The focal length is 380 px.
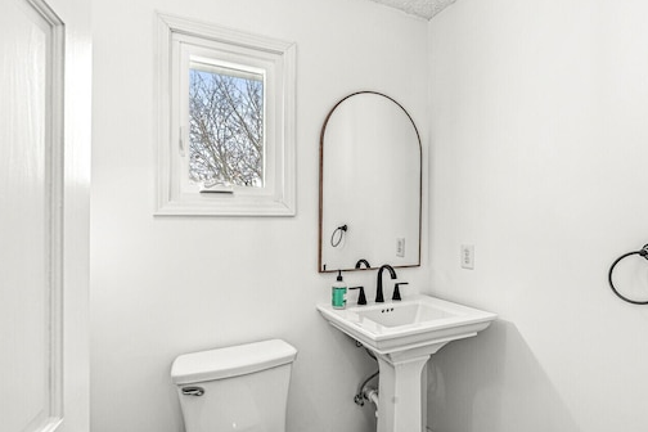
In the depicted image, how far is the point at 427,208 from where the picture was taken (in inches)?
83.4

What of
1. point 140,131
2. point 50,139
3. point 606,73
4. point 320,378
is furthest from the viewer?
point 320,378

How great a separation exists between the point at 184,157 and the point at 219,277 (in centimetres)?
51

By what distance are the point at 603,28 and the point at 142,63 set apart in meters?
1.68

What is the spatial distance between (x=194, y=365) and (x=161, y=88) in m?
1.07

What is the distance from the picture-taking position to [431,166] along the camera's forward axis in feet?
6.90

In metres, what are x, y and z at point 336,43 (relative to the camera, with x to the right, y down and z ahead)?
(0.06, -0.84, 1.89)

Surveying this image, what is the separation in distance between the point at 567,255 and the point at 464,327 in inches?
19.2

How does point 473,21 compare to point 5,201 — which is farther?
point 473,21

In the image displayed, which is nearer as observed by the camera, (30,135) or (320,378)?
(30,135)

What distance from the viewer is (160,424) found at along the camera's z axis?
1.53m

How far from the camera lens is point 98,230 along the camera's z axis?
1.47m

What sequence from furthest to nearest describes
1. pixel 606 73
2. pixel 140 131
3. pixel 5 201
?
pixel 140 131 → pixel 606 73 → pixel 5 201

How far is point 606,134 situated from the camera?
128 centimetres

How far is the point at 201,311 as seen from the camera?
1604 millimetres

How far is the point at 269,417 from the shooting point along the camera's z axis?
1.48 metres

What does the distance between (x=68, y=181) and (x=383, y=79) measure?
1.69 metres

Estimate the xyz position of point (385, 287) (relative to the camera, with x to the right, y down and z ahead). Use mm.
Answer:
(322, 373, 1979)

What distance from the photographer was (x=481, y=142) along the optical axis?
70.0 inches

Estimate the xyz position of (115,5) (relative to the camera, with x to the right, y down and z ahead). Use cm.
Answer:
(-78, -78, 150)

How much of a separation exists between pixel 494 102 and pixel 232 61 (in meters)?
1.18

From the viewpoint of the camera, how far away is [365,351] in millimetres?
1924
